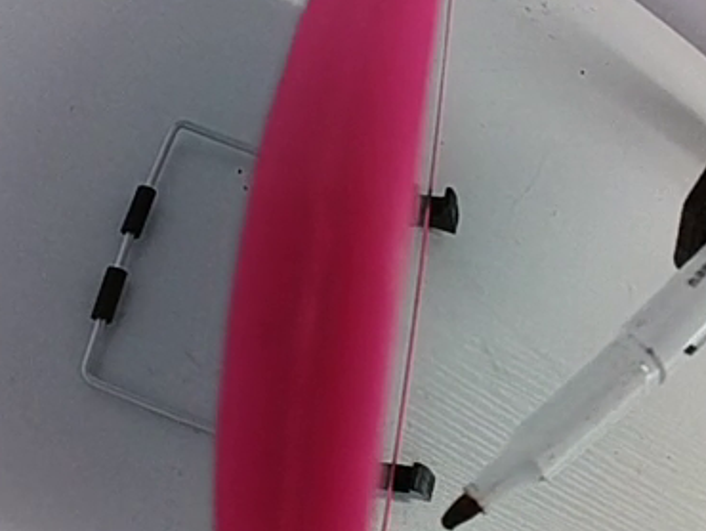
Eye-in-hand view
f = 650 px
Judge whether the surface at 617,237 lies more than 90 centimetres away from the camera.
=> No.
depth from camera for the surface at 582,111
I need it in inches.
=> 19.3 inches.
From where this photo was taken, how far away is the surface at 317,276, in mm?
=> Depth: 59 millimetres.
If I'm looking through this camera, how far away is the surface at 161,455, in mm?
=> Roughly 277 millimetres from the viewpoint.
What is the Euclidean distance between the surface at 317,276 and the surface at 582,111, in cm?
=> Straight line: 48.6 centimetres.
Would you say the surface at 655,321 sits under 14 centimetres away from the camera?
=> Yes.
